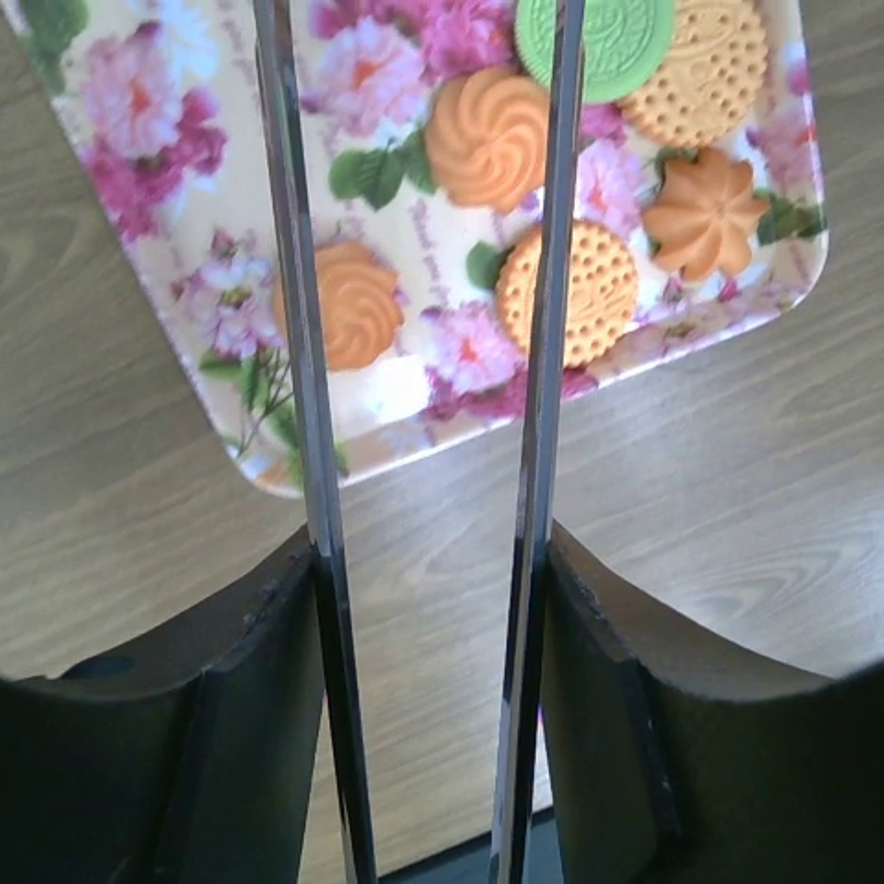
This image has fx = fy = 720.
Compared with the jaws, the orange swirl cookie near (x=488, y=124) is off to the right.
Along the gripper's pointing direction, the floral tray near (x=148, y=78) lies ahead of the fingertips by 13.3 centimeters.
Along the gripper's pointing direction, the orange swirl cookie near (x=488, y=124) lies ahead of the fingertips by 12.7 centimeters.
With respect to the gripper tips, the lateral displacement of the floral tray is 8.2 centimeters left.
